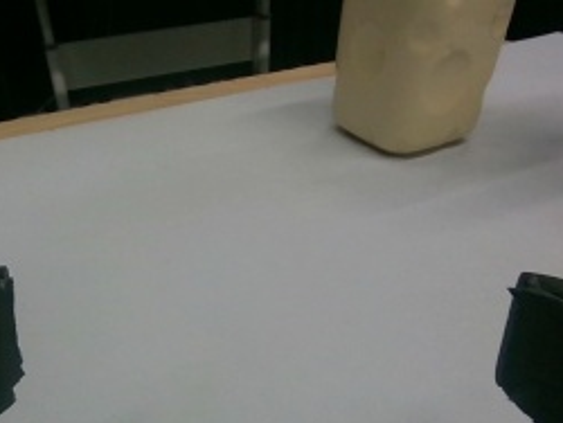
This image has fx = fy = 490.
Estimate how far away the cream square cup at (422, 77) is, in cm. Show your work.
Actual size: about 9.6 cm
Opposite edges: (336, 77), (489, 77)
Apparent size = 489 - 336 = 153 px
Distance = focal length * actual size / apparent size = 490 * 9.6 / 153 = 30.7 cm
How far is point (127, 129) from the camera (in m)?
0.388
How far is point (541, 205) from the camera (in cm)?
27.9
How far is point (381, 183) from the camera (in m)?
0.305
